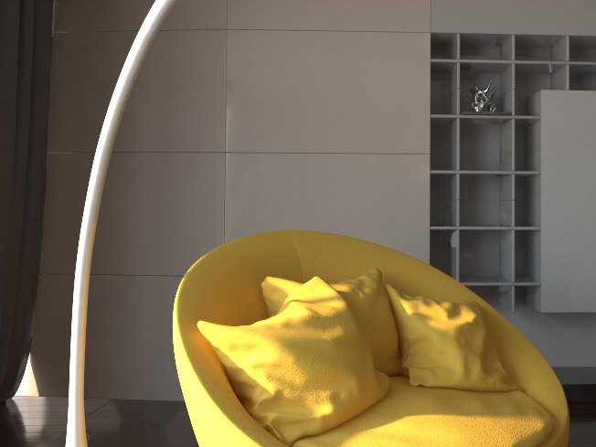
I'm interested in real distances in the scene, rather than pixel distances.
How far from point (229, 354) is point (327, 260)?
87cm

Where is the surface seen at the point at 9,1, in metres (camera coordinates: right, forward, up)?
(-1.35, 3.93, 1.05)

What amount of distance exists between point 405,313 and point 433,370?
26 cm

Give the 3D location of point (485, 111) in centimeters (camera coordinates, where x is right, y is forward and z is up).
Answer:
(116, 485, 69)

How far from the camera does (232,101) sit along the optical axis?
4567 millimetres

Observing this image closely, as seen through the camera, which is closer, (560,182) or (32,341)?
(560,182)

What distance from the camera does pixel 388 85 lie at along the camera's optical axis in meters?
4.52

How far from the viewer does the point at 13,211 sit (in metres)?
4.25

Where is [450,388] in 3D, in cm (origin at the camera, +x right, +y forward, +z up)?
(55, 288, -59)

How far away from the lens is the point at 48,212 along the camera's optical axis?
4.80 m

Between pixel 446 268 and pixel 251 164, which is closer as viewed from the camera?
pixel 251 164

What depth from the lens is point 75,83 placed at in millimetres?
4756

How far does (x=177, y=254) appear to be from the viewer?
15.2 ft

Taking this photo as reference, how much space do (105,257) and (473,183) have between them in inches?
86.9

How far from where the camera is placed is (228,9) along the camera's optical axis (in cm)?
456

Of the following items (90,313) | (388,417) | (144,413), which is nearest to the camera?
(388,417)

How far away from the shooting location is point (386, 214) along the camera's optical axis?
454cm

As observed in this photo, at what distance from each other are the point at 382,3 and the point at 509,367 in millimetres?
2313

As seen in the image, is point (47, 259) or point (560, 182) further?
point (47, 259)

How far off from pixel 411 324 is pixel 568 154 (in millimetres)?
2006

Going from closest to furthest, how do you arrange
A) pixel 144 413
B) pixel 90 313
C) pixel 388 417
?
pixel 388 417 → pixel 144 413 → pixel 90 313

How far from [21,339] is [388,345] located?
7.78ft

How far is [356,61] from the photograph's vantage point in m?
4.53
